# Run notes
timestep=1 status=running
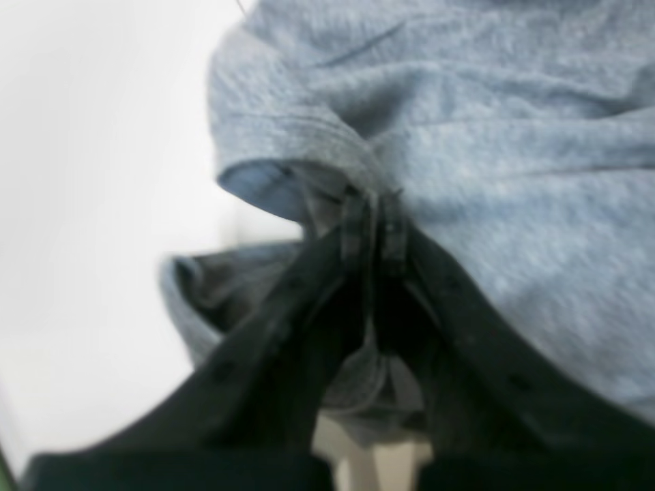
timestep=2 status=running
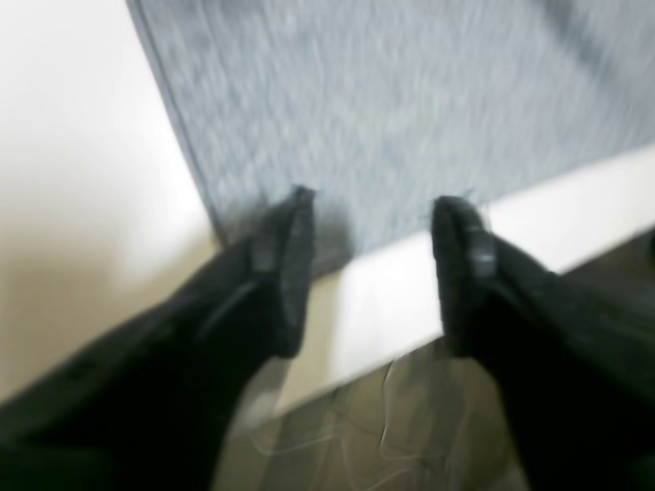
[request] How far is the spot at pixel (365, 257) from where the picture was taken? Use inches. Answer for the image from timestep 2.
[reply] It's 7.1 inches away.
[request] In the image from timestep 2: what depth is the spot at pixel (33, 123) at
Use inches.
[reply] Its depth is about 5.7 inches.
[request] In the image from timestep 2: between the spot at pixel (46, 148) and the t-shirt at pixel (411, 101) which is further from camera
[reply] The t-shirt at pixel (411, 101) sits farther back.
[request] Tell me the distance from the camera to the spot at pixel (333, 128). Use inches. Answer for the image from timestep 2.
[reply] Roughly 6.5 inches.
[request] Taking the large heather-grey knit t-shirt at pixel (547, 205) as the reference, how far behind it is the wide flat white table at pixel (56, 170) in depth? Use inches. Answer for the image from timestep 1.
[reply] Something like 4.1 inches.
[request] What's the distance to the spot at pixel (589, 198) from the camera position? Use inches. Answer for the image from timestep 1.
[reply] 5.7 inches, roughly.
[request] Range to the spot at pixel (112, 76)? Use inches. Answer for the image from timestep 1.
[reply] Roughly 9.6 inches from the viewpoint.
